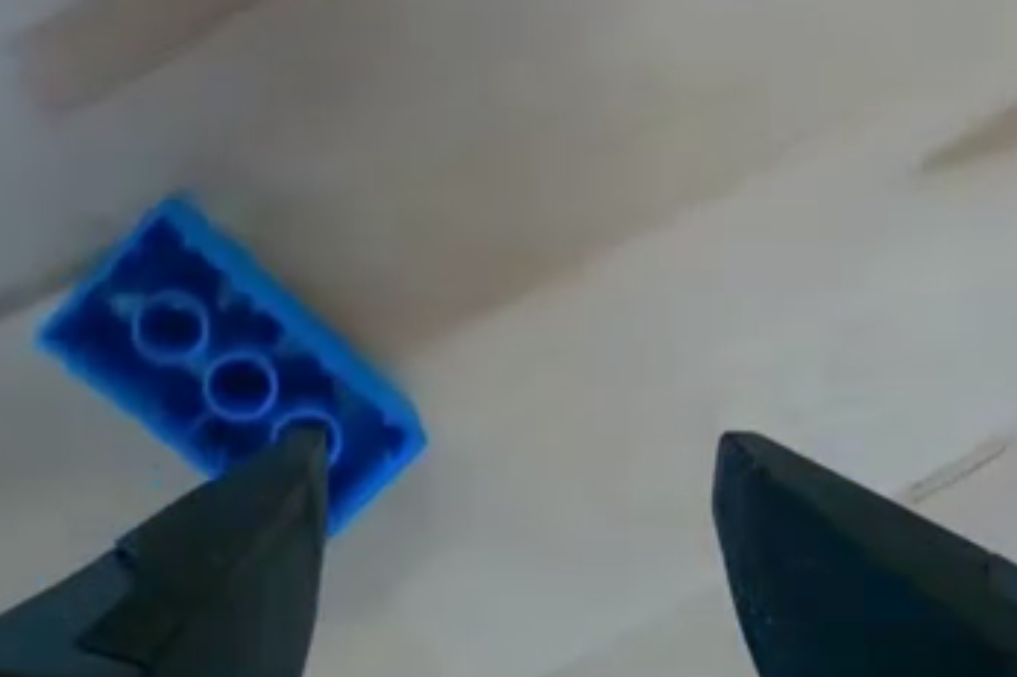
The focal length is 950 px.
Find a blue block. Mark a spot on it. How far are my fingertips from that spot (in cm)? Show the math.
Where the fingertips would meet: at (537, 479), depth ≈ 11.0 cm
Blue block: at (191, 338), depth ≈ 16.8 cm
Forward = object depth − fingertip depth = 16.8 − 11.0 = 5.8 cm
Right of the fingertips ≈ -5.6 cm
Down from the fingertips ≈ -1.5 cm
Straight-line distance = √(forward² + right² + down²) = √(5.8² + (-5.6)² + (-1.5)²) = 8.2 cm
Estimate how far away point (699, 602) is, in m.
0.226
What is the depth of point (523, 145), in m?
0.187
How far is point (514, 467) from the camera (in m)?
0.208
